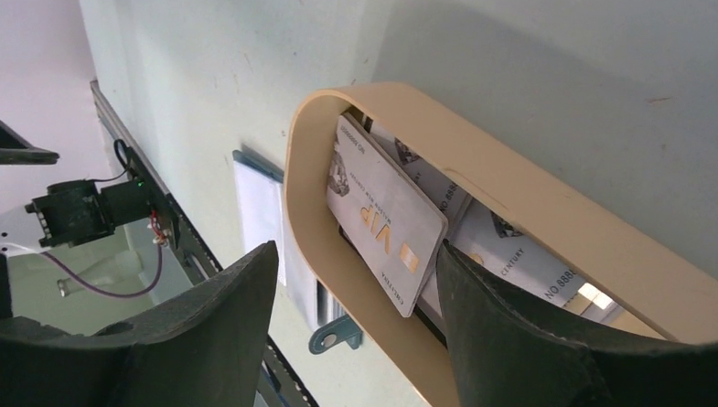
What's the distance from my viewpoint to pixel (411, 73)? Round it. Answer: 17cm
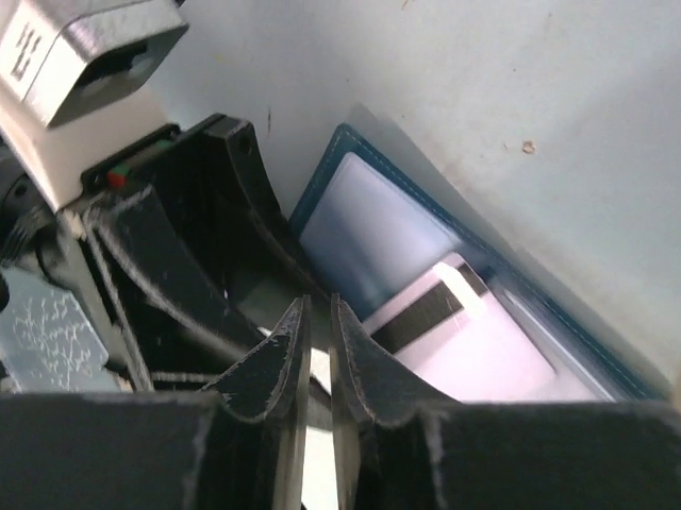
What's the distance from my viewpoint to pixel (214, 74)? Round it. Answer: 23cm
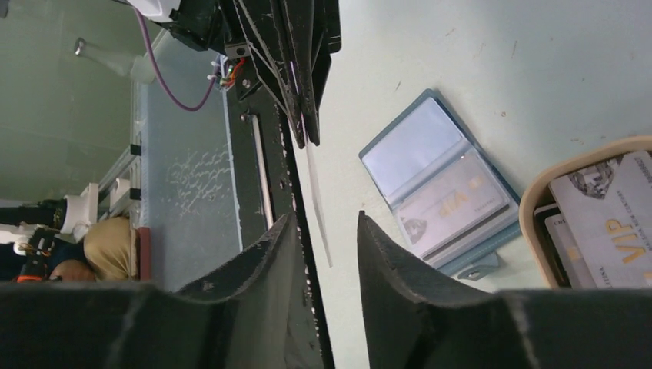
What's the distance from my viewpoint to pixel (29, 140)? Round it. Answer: 140cm
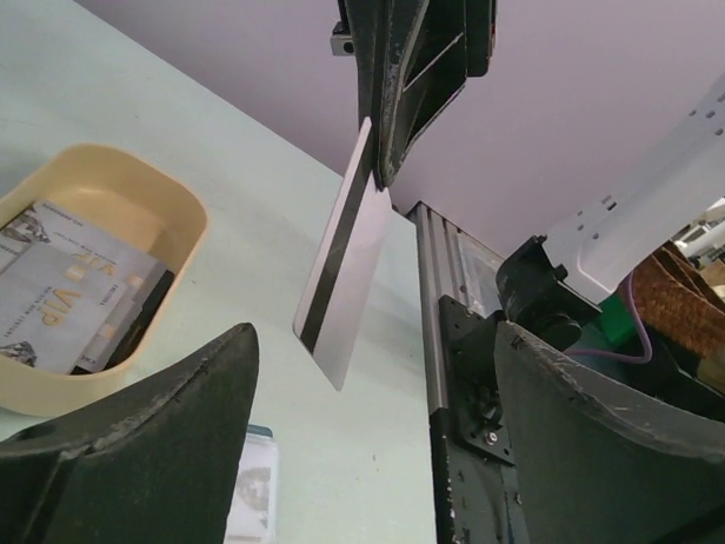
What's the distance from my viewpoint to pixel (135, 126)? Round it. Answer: 47cm
